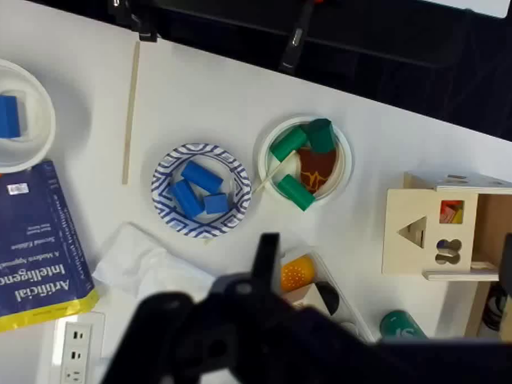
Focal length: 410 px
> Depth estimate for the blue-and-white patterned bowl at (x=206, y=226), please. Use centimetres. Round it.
Roughly 66 centimetres
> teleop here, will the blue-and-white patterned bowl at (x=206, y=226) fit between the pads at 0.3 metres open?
Yes
